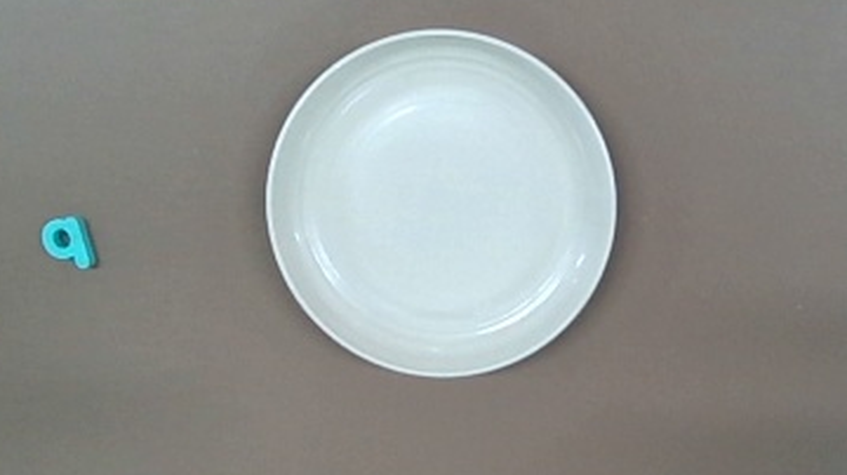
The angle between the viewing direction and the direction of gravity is 11 deg.
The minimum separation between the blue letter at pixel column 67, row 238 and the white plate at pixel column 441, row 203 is 11 cm.
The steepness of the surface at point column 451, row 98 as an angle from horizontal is 6 deg.
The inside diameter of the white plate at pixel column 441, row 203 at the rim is 19 cm.
